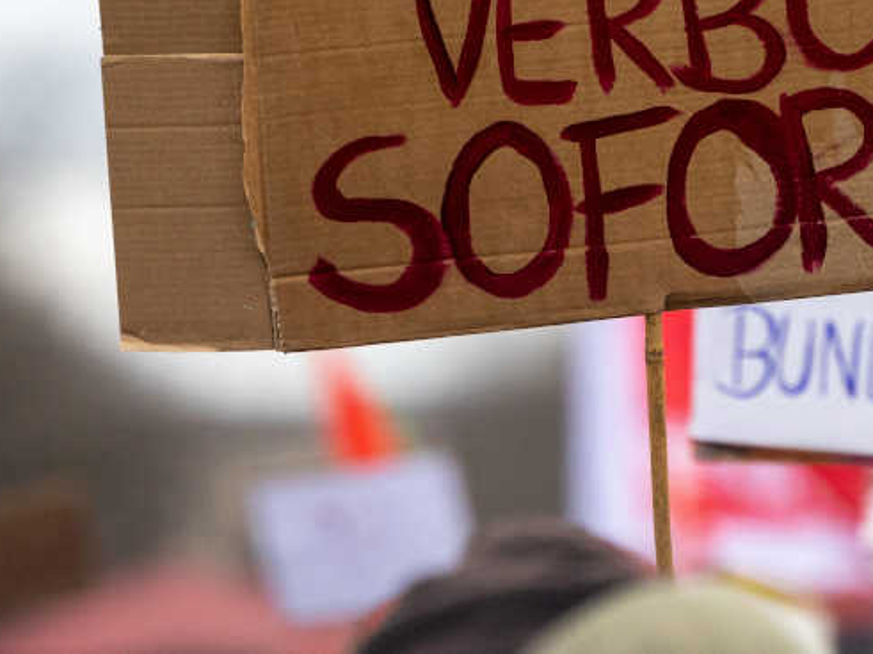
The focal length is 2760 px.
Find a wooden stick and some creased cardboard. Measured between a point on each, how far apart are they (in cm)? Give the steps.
Wooden stick: at (660, 446), depth ≈ 202.5 cm
Creased cardboard: at (605, 13), depth ≈ 197.8 cm
Gap in the image plane ≈ 31.8 cm
Depth gap = 202.5 - 197.8 = 4.7 cm
Total distance = √(gap in the image plane² + depth gap²) = √(31.8² + 4.7²) = 32.1 cm
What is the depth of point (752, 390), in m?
2.510
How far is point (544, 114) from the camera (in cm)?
198.7
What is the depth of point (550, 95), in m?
1.986
